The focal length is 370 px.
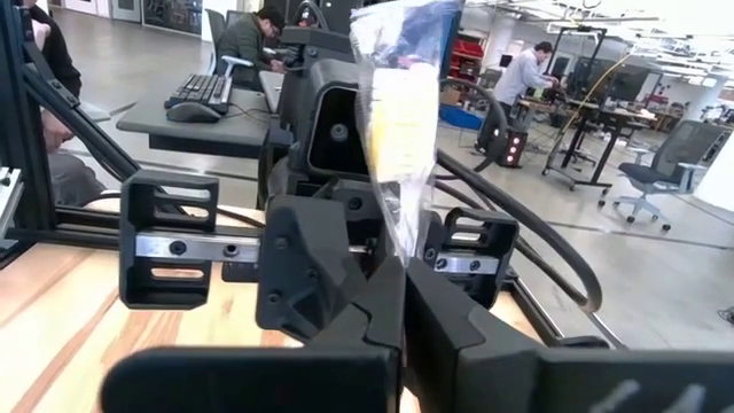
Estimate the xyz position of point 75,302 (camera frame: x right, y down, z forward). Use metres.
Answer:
(-0.341, 0.110, 0.431)

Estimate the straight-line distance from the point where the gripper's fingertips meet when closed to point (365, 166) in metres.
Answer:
0.09

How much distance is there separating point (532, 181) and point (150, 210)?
15.624 feet

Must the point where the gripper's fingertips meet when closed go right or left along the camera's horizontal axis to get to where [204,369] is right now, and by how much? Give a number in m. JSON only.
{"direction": "left", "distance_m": 0.026}

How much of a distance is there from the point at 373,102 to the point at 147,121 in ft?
3.00

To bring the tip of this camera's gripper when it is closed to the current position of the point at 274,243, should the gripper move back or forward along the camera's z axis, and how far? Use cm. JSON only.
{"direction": "forward", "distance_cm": 3.6}

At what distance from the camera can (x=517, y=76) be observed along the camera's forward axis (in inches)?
178.12

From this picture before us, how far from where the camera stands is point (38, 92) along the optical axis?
429 millimetres

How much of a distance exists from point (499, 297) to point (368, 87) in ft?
1.95

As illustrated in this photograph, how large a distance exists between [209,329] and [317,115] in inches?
14.31

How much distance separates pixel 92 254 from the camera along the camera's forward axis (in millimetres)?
509

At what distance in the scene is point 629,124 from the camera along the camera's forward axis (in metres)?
4.29

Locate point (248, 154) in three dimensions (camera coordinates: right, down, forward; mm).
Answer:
(-287, -130, 901)

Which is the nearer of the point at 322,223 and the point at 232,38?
the point at 322,223

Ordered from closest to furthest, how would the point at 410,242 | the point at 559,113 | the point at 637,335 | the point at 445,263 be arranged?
the point at 410,242 → the point at 445,263 → the point at 637,335 → the point at 559,113

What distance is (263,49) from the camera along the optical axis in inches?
129.52

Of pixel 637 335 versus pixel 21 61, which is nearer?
pixel 21 61

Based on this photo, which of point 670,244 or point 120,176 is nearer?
point 120,176

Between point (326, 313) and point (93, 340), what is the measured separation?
1.269ft

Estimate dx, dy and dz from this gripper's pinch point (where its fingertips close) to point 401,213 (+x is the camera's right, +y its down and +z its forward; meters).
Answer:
(0.000, -0.017, 0.004)

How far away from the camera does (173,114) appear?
2.901 ft

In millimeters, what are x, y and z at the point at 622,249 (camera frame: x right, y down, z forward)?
(2225, 362, 3220)

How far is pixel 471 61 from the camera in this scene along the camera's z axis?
5.16m

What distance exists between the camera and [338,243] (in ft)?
0.47

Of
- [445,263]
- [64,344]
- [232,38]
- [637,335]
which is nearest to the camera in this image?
[445,263]

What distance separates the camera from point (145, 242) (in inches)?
5.75

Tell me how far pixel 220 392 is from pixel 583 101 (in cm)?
521.2
